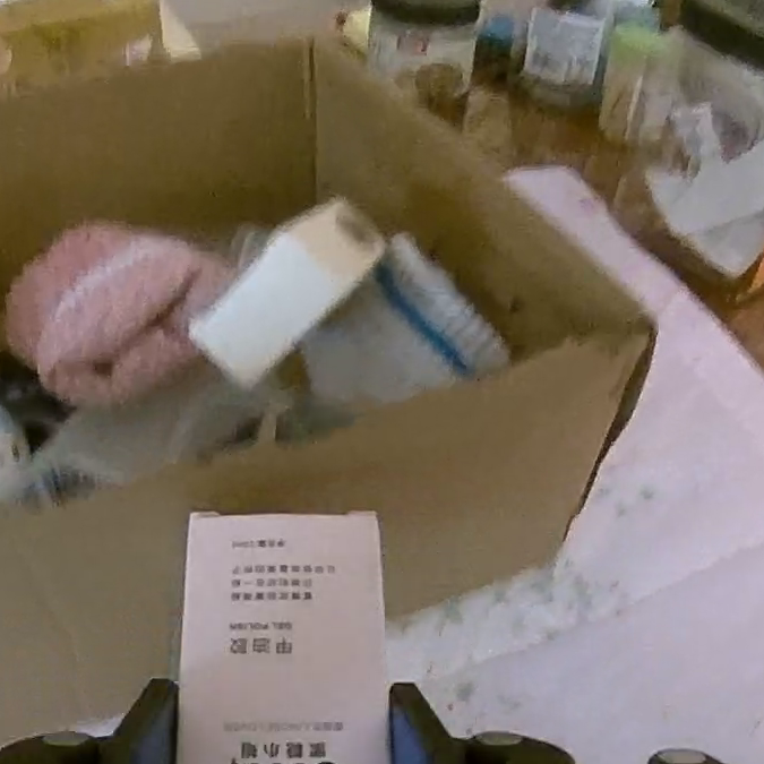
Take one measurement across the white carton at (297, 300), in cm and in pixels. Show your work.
True span ≈ 2.4 cm
Opposite edges: (256, 256), (320, 324)
Apparent span = √((320 − 256)² + (324 − 256)²) = 93 px
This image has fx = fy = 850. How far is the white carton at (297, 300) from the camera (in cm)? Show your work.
Depth = focal length × true span ÷ apparent span = 850 × 2.4 ÷ 93 = 21.9 cm
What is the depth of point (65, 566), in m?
0.177
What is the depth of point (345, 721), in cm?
14.3
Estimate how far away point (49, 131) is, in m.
0.312
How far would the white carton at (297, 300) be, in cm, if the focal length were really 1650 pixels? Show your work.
Depth = focal length × true span ÷ apparent span = 1650 × 2.4 ÷ 93 = 42.6 cm
